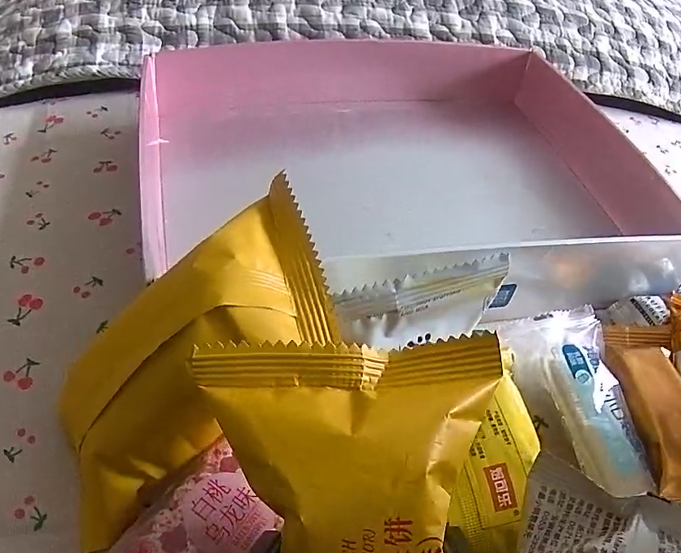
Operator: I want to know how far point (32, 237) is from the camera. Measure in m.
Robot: 0.272 m
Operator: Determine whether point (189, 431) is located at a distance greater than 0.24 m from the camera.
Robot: no
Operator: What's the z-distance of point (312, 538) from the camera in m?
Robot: 0.116 m
